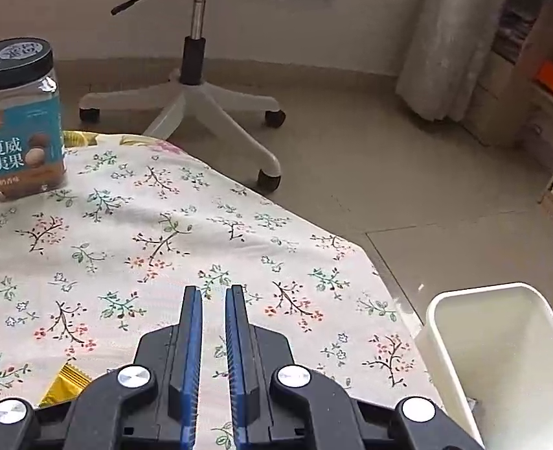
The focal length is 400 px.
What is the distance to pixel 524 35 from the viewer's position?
1211mm

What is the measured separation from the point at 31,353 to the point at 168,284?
0.457ft

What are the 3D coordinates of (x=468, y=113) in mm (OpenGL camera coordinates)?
(832, 453, -1516)

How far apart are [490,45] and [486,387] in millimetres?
1298

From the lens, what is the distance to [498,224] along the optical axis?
3.547 ft

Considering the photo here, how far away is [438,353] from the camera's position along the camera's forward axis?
0.36 metres

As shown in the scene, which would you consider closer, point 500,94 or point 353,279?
point 353,279

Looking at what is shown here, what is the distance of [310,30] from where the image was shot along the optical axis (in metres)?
1.32

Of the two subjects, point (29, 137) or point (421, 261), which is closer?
point (29, 137)

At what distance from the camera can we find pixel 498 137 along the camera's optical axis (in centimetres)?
150.7

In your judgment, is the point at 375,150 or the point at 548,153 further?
the point at 548,153

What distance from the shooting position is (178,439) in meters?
0.06

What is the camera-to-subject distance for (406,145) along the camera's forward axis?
128.8 centimetres

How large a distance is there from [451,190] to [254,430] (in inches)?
47.71

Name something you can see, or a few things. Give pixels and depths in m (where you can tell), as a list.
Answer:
- yellow wrapper [67, 386]
- floral tablecloth [15, 279]: 0.305 m
- white trash bin [449, 331]

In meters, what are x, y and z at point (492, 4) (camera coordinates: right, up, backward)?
(0.834, 0.777, -1.152)

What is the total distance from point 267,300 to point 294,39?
1.21m

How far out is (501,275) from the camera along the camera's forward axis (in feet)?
2.98
